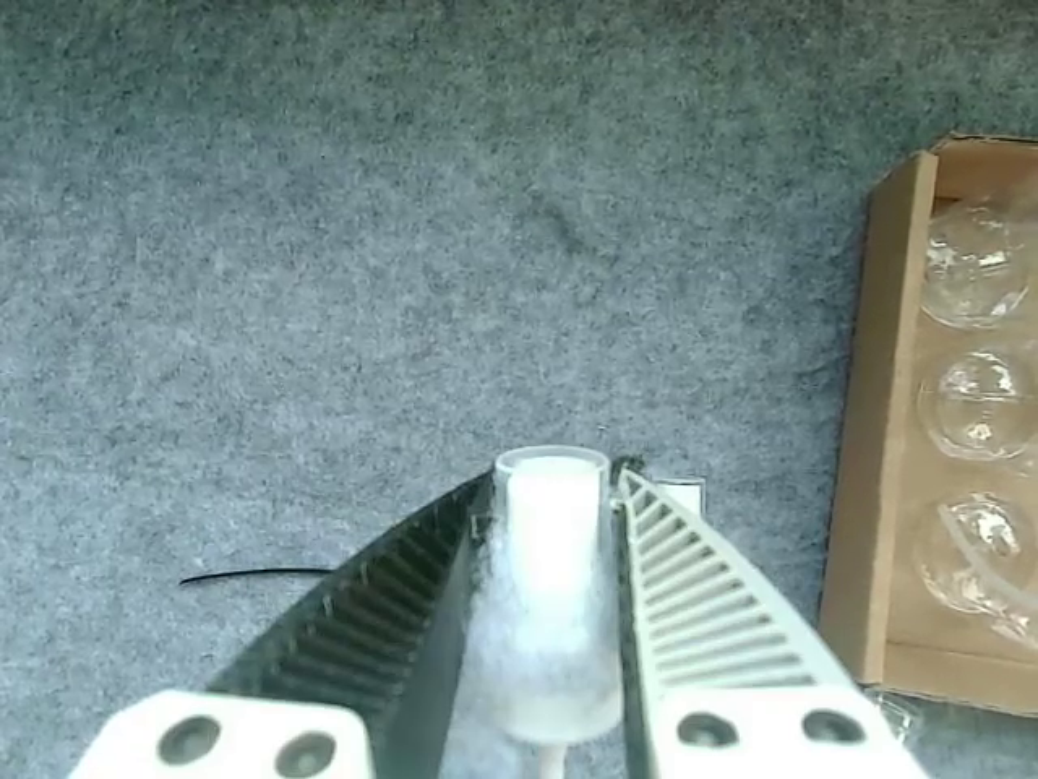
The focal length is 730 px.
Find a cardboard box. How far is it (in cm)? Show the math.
Location: (886, 406)
Endpoints: (928, 150), (928, 698)
Span in the image = 698 - 150 = 548 px
True span ~ 15.3 cm
Distance = focal length * true span / span in the image = 730 * 15.3 / 548 = 20.4 cm
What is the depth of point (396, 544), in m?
0.12
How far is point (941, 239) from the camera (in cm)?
23.8
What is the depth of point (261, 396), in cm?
26.3
